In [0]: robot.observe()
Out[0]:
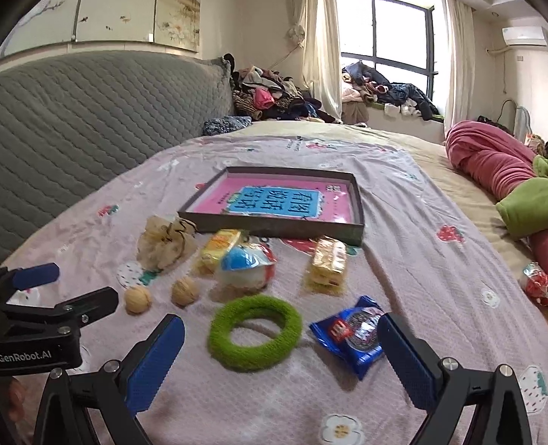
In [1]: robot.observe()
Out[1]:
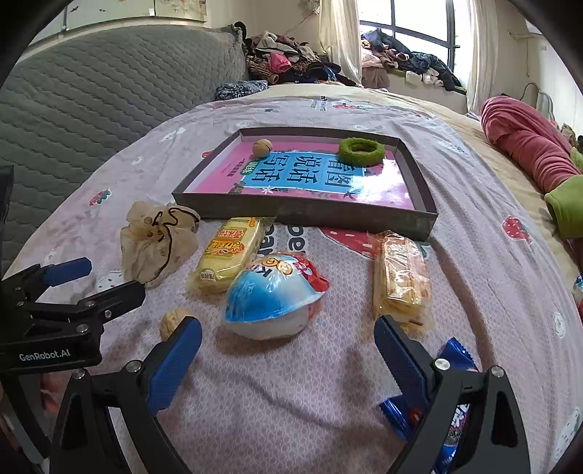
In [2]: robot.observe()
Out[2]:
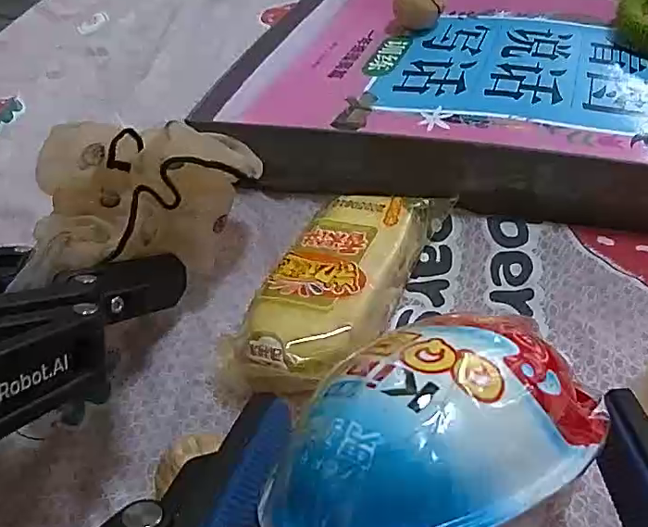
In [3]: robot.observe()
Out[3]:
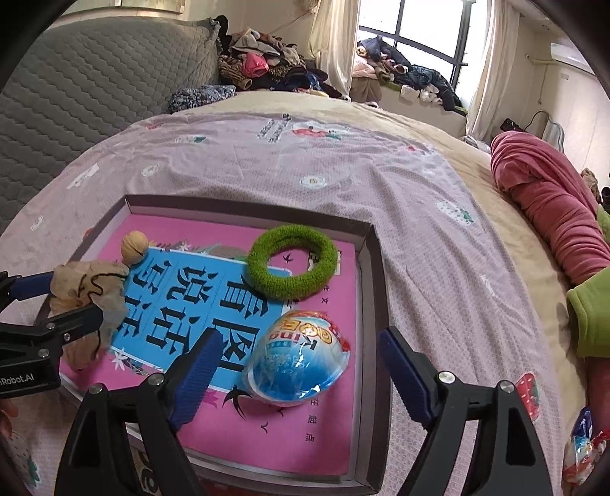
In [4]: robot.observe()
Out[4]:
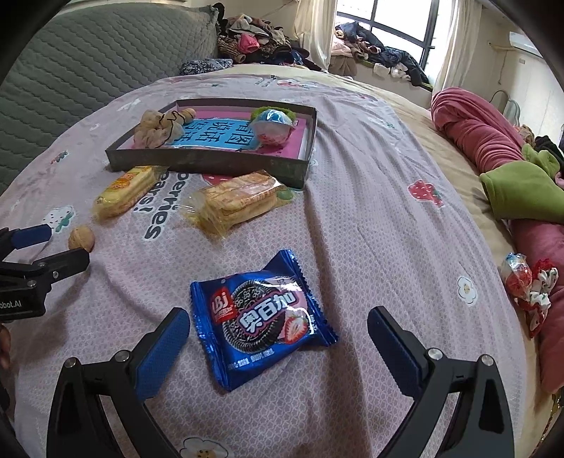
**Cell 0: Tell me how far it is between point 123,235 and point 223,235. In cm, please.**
20.8 cm

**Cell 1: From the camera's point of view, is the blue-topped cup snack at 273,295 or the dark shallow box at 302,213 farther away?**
the dark shallow box

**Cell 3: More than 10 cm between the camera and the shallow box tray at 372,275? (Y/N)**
Y

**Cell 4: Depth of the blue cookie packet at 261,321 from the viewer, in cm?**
11.2 cm

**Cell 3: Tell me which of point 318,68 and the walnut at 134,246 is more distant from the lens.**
point 318,68

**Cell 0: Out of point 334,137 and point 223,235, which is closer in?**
point 223,235

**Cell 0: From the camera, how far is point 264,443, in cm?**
10.5 cm

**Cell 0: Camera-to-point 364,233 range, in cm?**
34.6 cm

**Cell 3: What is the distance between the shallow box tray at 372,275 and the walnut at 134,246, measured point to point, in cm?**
22.6 cm

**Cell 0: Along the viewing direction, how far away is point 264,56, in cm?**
225.2 cm

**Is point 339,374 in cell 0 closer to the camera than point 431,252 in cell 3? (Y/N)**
Y

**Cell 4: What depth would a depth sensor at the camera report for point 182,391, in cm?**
9.5 cm

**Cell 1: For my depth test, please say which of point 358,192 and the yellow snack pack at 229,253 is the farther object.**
point 358,192

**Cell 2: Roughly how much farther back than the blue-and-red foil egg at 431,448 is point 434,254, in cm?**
13.1 cm

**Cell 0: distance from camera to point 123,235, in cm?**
35.9 cm

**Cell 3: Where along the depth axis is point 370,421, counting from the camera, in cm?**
12.3 cm

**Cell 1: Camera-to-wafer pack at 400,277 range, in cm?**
13.9 cm

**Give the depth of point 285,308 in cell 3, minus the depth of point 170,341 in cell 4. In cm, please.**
10.2 cm

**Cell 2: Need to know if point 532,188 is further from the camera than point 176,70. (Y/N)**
N

